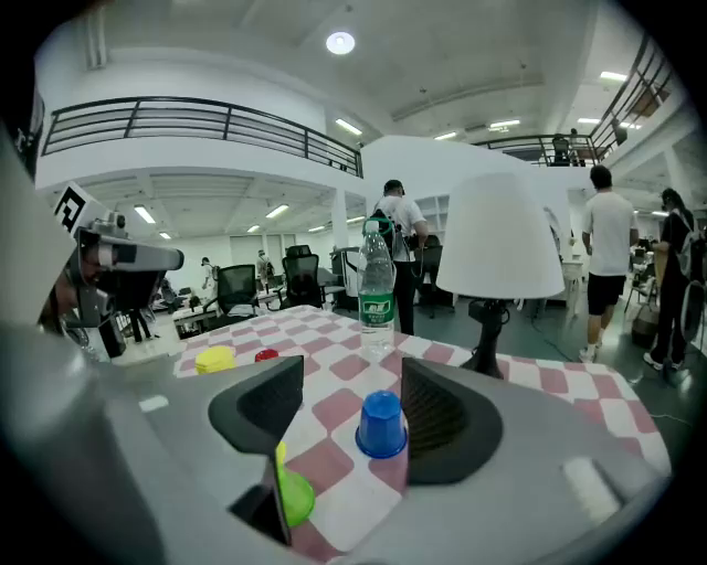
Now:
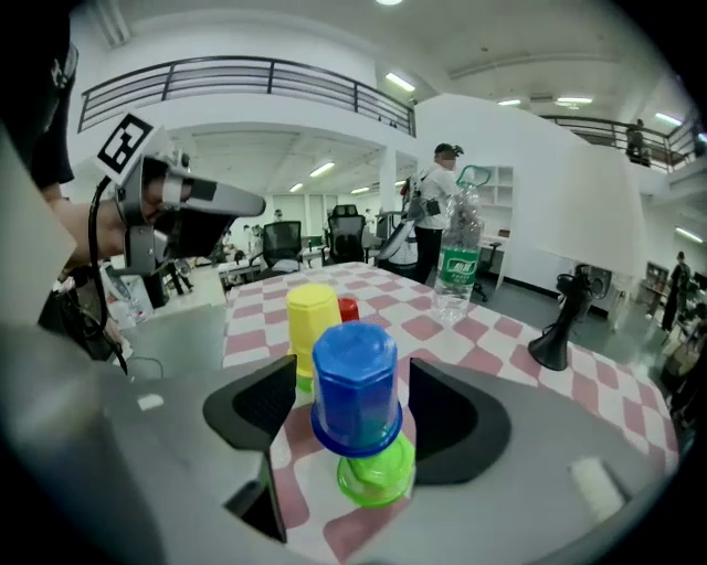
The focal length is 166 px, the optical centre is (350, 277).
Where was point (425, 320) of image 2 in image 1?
[355, 359]
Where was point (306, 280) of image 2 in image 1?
[250, 329]
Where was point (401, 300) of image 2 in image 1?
[335, 341]
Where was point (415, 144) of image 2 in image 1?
[363, 184]
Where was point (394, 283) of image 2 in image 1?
[334, 323]
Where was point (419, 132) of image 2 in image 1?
[365, 174]
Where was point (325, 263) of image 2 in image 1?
[282, 304]
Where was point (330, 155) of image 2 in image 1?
[284, 197]
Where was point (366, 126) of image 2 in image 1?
[316, 170]
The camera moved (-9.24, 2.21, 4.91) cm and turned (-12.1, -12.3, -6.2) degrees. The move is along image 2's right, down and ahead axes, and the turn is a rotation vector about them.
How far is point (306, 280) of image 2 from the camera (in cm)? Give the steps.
In image 1: (250, 329)
Lens distortion: too large to triangulate
Estimated depth ≈ 60.0 cm
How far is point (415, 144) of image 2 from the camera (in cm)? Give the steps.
In image 1: (363, 184)
Lens distortion: too large to triangulate
Estimated depth ≈ 272.8 cm
